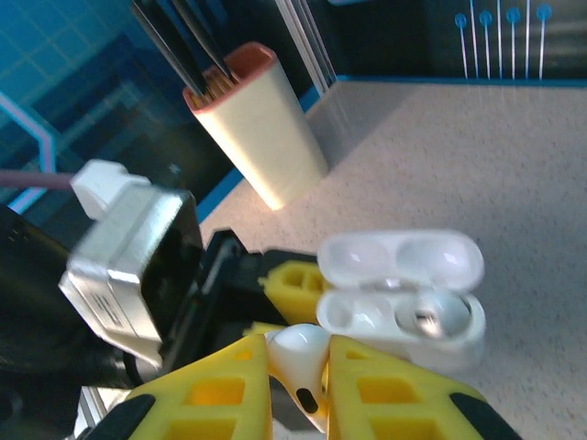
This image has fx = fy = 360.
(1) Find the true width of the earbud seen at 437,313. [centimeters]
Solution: 1.6 cm
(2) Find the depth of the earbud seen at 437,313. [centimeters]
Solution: 11.7 cm
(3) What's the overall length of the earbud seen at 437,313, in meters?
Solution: 0.025 m
